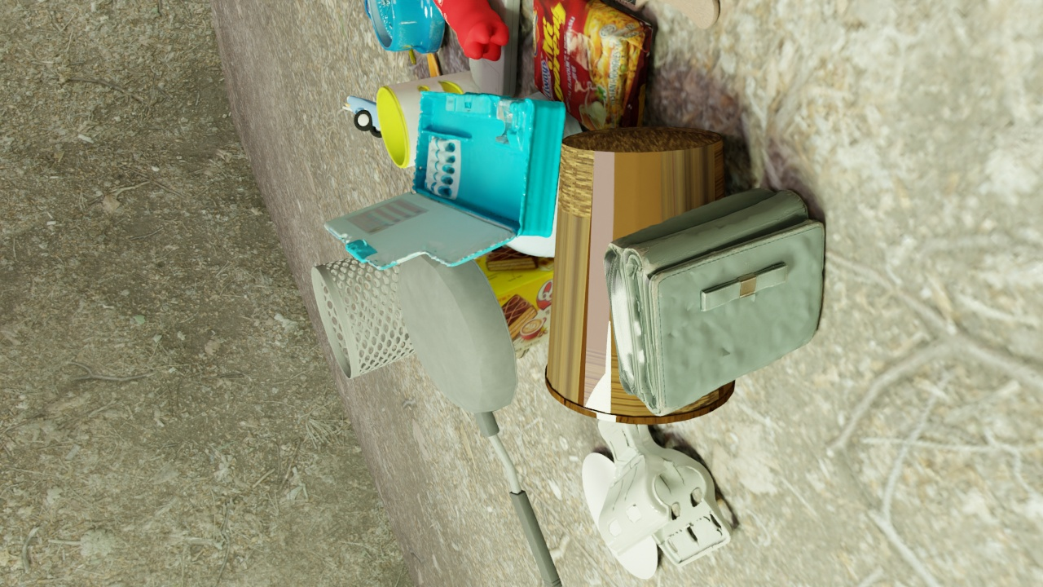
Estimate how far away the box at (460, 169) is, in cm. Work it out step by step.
Edges: (326, 224), (554, 222)
True size: about 17.8 cm
Apparent size = sqrt((554 - 326)^2 + (224 - 222)^2) = 228 px
Focal length: about 750 px
Distance = focal length * true size / apparent size = 750 * 17.8 / 228 = 58.6 cm
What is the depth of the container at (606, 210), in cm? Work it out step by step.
Edges: (639, 127), (639, 423)
True size: about 19.7 cm
Apparent size = 423 - 127 = 296 px
Distance = focal length * true size / apparent size = 750 * 19.7 / 296 = 49.9 cm
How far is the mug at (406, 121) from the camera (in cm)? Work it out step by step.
Edges: (469, 72), (391, 158)
True size: about 12.1 cm
Apparent size = sqrt((469 - 391)^2 + (158 - 72)^2) = 116 px
Distance = focal length * true size / apparent size = 750 * 12.1 / 116 = 78.2 cm
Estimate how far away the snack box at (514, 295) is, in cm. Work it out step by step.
Edges: (499, 248), (539, 340)
True size: about 9.7 cm
Apparent size = sqrt((539 - 499)^2 + (340 - 248)^2) = 100 px
Distance = focal length * true size / apparent size = 750 * 9.7 / 100 = 72.7 cm
